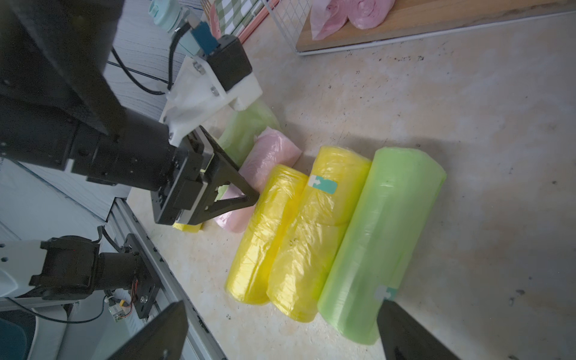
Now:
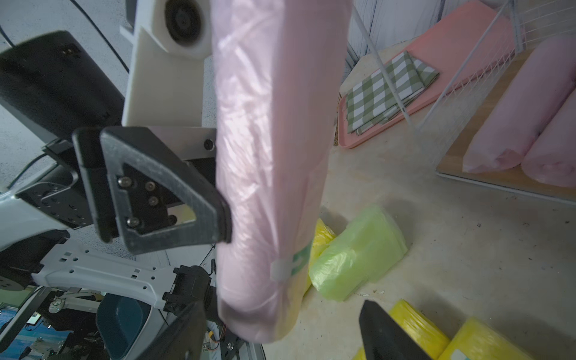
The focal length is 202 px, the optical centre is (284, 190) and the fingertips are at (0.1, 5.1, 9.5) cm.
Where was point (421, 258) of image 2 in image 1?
[294, 132]
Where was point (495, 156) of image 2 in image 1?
[326, 4]
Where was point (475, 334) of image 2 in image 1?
[324, 155]
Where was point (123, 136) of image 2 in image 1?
out of view
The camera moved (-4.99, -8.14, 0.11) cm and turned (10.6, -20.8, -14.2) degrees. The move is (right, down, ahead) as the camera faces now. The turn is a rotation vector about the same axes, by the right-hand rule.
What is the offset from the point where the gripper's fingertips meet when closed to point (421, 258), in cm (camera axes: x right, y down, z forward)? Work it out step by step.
Match in image 1: (294, 132)
Lens distortion: small, but non-square pixels can throw off triangulation
Estimated depth ≈ 24.6 cm
Right of the camera ≈ 16.7 cm
Down from the camera ≈ 7.6 cm
From the fingertips = (right, down, depth) - fingertips = (16.7, 7.6, 24.6) - (0.1, 5.1, 9.5) = (16.6, 2.5, 15.1) cm
Would the fingertips close on that exact spot? no
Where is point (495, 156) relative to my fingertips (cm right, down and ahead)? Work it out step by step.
Match in image 1: (326, 4)
Lens distortion: small, but non-square pixels can throw off triangulation
Estimated depth ≈ 20.1 cm
Right of the camera ≈ 21.1 cm
Down from the camera ≈ -3.2 cm
From the fingertips = (right, down, depth) - fingertips = (21.1, -3.2, 20.1) - (0.1, 5.1, 9.5) = (21.0, -8.3, 10.6) cm
Would the fingertips close on that exact spot? no
